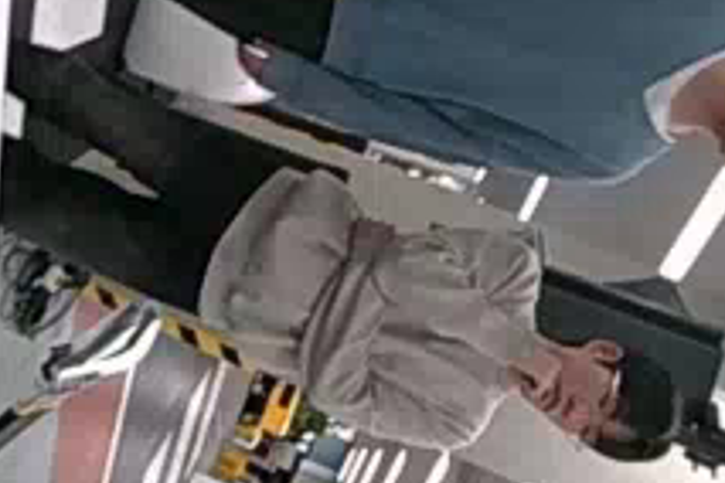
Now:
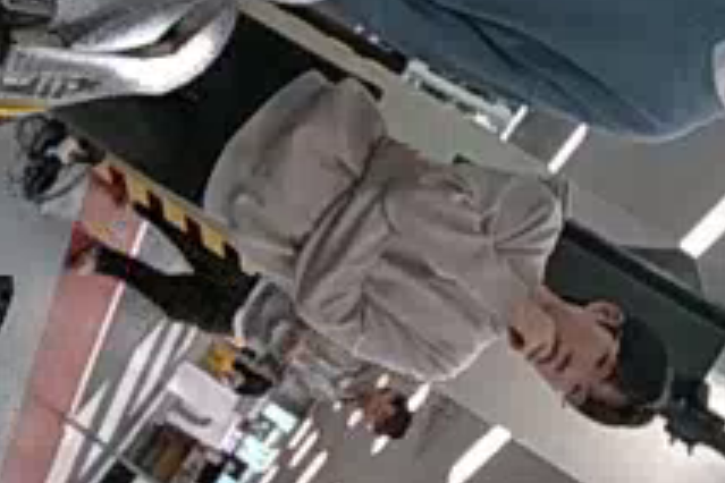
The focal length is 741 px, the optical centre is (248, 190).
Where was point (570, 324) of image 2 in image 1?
[568, 367]
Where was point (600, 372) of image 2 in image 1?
[605, 410]
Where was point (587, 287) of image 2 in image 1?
[578, 328]
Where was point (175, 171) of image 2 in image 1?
[169, 284]
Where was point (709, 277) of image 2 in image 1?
[692, 299]
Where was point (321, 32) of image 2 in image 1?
[280, 125]
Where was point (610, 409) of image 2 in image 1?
[623, 445]
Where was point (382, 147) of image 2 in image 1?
[361, 227]
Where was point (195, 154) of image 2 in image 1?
[186, 265]
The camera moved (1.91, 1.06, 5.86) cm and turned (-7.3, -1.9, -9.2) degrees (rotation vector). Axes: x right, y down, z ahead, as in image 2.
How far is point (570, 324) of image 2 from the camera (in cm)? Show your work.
Match in image 1: (568, 367)
Lens distortion: small
Corrected for the turn = (568, 367) rotated by (7.3, 1.9, 9.2) degrees = (564, 322)
Disparity in x = 564 − 570 = -6 px, too small to triangulate
Depth ≈ 125.6 cm
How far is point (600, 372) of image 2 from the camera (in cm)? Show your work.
Match in image 1: (605, 410)
Lens distortion: small
Corrected for the turn = (605, 410) rotated by (7.3, 1.9, 9.2) degrees = (591, 368)
Disparity in x = 591 − 600 = -9 px, too small to triangulate
Depth ≈ 123.3 cm
